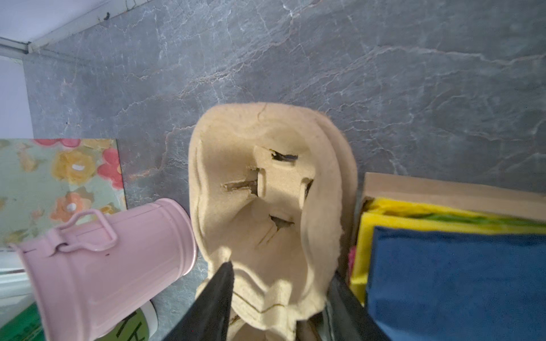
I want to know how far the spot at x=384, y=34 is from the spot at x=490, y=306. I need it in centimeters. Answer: Looks like 13.0 centimeters.
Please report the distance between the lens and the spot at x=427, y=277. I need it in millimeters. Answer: 68 millimeters or so.
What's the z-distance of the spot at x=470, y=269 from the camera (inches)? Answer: Looks like 2.5 inches.
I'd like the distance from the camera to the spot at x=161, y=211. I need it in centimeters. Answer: Looks like 20.8 centimeters.
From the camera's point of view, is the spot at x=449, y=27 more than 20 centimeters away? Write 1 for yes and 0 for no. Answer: 0
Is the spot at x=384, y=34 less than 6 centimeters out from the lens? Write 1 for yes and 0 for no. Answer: 0
